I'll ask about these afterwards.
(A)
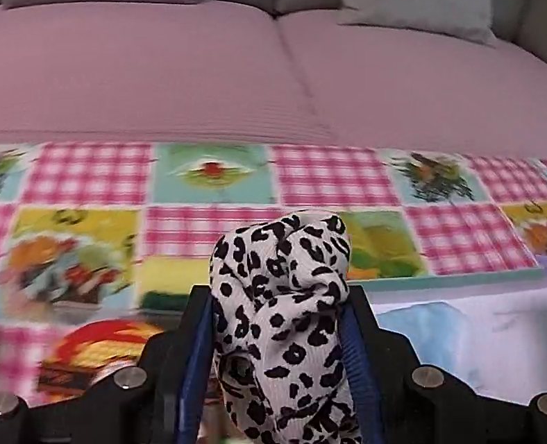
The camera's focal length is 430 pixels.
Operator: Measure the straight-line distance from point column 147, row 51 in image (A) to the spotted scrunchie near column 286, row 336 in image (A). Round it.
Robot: 24 in.
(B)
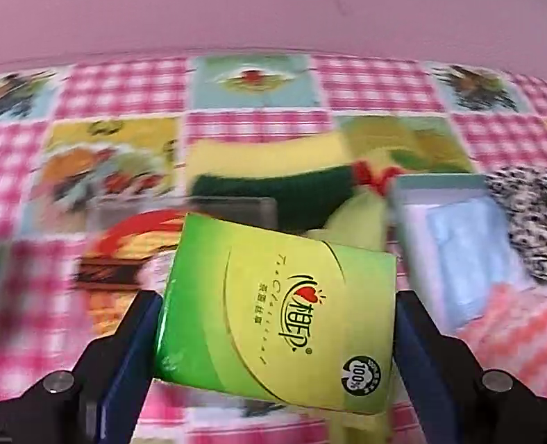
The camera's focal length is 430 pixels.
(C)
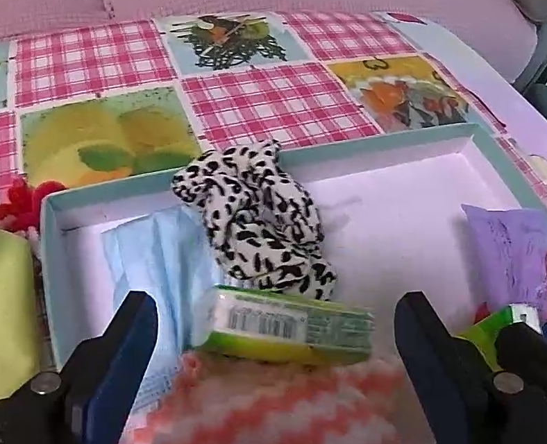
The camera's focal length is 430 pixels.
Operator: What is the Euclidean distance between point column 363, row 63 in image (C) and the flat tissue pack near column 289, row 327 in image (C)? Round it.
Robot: 11 in.
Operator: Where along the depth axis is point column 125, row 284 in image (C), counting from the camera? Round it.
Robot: 7 in.
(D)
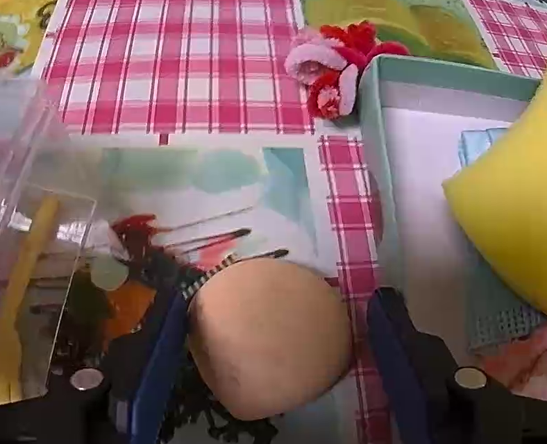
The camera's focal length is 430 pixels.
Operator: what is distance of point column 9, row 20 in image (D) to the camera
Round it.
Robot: 7 in.
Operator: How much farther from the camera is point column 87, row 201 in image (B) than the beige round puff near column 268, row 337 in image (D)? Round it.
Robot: 6 in.
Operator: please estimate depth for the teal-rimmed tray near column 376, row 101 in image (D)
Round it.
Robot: 6 in.
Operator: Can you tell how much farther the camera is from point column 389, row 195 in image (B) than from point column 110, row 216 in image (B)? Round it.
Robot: 3 in.
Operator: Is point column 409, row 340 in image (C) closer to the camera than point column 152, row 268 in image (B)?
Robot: Yes.
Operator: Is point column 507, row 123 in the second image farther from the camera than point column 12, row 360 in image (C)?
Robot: Yes.
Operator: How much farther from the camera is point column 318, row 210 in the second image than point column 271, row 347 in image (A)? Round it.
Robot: 5 in.
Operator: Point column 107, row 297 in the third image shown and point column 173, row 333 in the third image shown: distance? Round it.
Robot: 2 in.
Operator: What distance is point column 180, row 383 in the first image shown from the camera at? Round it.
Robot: 3 in.
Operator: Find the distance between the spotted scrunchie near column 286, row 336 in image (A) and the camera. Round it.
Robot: 4 in.
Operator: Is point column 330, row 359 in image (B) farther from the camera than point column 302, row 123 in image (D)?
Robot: No.
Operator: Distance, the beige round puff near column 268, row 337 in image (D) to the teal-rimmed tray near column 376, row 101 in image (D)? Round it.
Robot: 3 in.
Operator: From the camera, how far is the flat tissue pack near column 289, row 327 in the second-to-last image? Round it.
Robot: 6 in.
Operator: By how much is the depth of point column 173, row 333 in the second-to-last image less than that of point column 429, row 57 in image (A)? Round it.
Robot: 22 in.
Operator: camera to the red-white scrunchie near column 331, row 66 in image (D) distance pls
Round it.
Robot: 6 in.
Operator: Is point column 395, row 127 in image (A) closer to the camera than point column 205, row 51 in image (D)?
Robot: No.
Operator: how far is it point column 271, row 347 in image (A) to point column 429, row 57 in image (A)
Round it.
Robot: 30 in.
